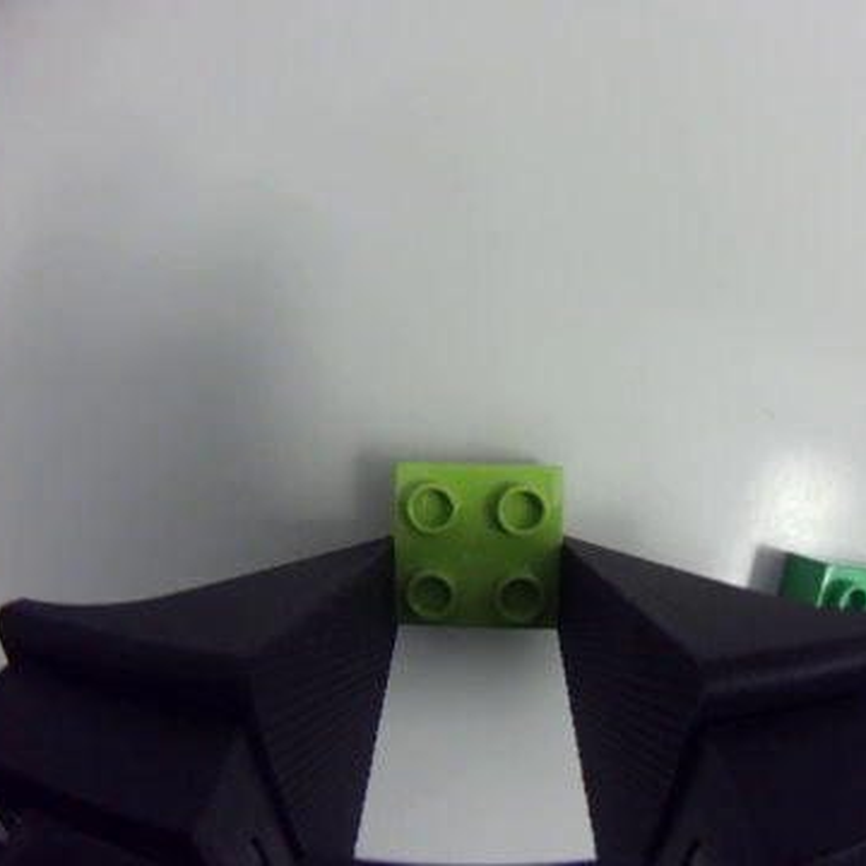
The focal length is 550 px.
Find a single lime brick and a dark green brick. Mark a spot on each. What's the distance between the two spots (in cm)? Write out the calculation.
Single lime brick: at (479, 535), depth ≈ 10.2 cm
Dark green brick: at (850, 580), depth ≈ 9.1 cm
Difference in the image plane ≈ 7.8 cm
Depth difference = 10.2 − 9.1 = 1.1 cm
Total distance = √(difference in the image plane² + depth difference²) = √(7.8² + 1.1²) = 7.9 cm
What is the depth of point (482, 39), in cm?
13.3
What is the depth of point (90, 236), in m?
0.134
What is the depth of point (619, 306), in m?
0.122
